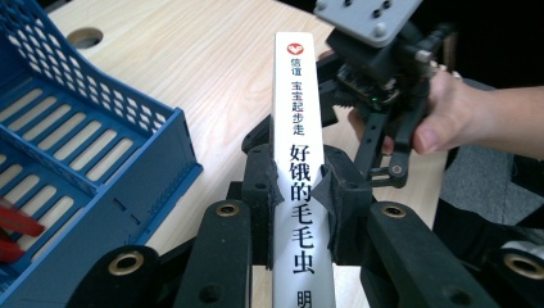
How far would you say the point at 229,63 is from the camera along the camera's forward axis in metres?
0.393

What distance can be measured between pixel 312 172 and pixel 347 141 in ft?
0.850

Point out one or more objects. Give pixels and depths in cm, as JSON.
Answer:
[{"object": "rack", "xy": [82, 148], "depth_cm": 30.2}, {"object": "white book", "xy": [298, 148], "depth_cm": 10.1}]

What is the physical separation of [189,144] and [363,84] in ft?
0.542

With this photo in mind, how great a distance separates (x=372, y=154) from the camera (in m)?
0.177

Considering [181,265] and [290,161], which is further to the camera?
[290,161]

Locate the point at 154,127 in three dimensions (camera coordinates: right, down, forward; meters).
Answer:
(-0.117, -0.026, 0.280)

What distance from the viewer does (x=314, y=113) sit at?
0.372 ft

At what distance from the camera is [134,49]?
394 millimetres

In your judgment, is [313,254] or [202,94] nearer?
[313,254]

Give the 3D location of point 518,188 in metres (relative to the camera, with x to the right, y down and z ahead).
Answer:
(0.957, 0.134, 1.063)

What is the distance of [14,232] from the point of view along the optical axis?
0.826 ft

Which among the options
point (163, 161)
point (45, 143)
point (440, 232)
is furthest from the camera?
point (440, 232)

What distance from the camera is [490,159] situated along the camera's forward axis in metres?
1.124

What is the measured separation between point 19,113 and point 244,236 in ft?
1.281

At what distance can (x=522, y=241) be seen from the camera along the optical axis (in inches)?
13.45

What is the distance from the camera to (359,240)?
7.8 centimetres

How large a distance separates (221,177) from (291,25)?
0.960 ft
